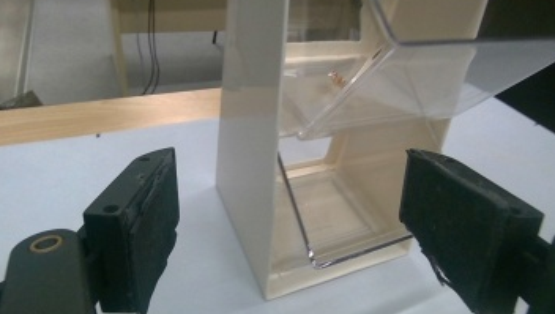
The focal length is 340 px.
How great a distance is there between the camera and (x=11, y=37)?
1.852 meters

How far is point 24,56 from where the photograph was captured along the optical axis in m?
1.708

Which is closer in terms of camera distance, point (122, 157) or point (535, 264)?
point (535, 264)

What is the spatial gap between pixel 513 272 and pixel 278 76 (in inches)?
5.09

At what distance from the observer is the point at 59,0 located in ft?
7.844

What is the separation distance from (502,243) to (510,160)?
1.472 ft

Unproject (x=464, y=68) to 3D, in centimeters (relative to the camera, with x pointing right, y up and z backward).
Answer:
(7.8, 3.7, -14.9)

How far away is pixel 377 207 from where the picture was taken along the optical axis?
1.059ft

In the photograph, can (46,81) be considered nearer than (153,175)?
No

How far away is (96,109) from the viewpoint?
41.5 centimetres

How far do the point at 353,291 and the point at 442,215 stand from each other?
7.77 inches

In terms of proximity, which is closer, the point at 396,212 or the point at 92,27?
the point at 396,212

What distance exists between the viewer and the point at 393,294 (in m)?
0.270

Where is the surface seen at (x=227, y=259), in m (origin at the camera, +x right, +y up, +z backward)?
(-0.040, -0.081, -0.266)

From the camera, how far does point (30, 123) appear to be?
14.71 inches

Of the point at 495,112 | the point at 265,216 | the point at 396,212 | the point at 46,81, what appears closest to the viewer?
the point at 265,216

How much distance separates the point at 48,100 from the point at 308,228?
1.586 m

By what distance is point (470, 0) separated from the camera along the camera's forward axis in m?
0.216

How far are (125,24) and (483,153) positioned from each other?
1337mm

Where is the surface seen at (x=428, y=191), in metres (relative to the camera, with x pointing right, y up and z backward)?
(0.041, -0.010, -0.095)

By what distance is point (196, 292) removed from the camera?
0.789ft

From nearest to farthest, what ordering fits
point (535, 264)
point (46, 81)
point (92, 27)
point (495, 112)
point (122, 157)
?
point (535, 264)
point (122, 157)
point (495, 112)
point (46, 81)
point (92, 27)
